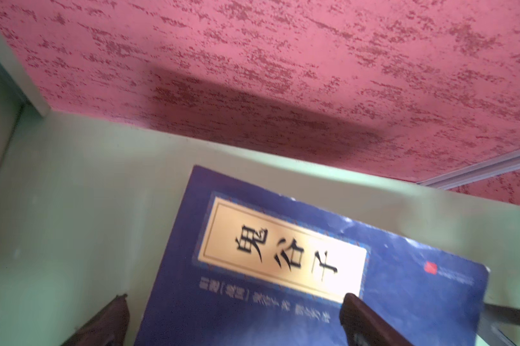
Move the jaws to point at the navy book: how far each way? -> 1.6 cm to the right; 0.5 cm up
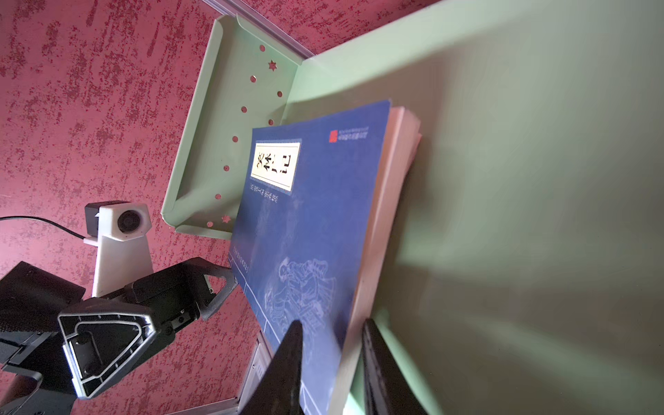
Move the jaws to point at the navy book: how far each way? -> 0.8 cm to the left; 3.7 cm up
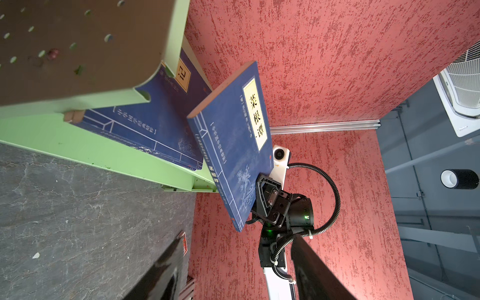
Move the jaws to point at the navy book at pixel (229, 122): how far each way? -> 0.8 cm to the left; 2.9 cm up
